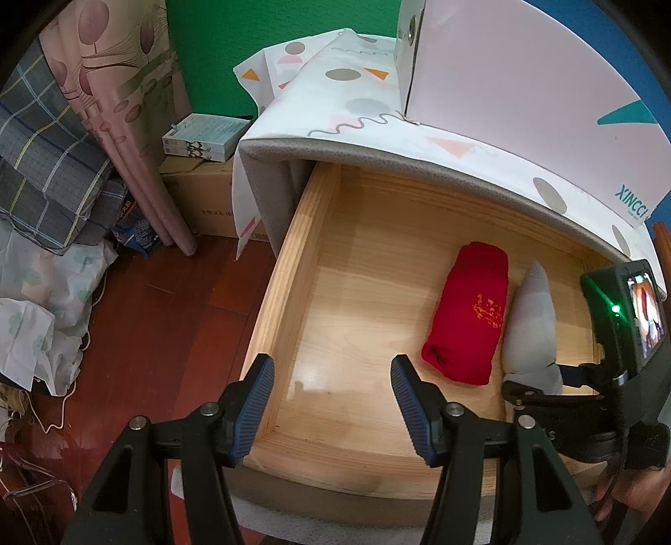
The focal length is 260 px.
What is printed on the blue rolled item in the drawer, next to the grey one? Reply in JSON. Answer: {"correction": "The rolled item next to the grey one is red, not blue.", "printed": "small gold-coloured markings"}
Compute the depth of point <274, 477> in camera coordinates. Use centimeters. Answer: About 11.8 centimeters
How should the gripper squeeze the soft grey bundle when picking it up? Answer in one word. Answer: Gently
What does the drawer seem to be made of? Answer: The drawer seems to be made of light-coloured wood.
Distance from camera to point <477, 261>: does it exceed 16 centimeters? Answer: Yep
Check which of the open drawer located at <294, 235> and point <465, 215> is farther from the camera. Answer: Point <465, 215>
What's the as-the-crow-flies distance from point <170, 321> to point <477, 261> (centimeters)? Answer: About 66.4 centimeters
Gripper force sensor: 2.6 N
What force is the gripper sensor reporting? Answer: 2.6 N
